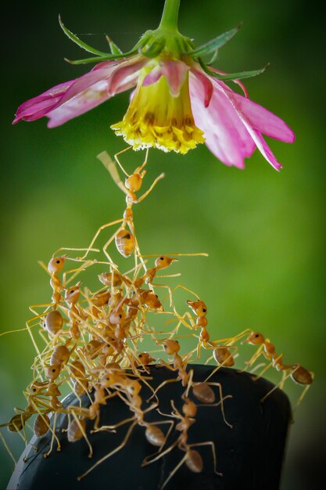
Find the distance between the green sepal at pixel <101, 58> and the camera. About 9.9 centimetres.
please estimate depth for the hanging ant at pixel <127, 220> About 10.9 centimetres.
Say how far the pink petal at pixel <81, 93> is from the green sepal at pixel <101, 58>. About 0.9 centimetres apart.
How much does the hanging ant at pixel <127, 220> measure along its longest side? Estimated 1.2 centimetres.
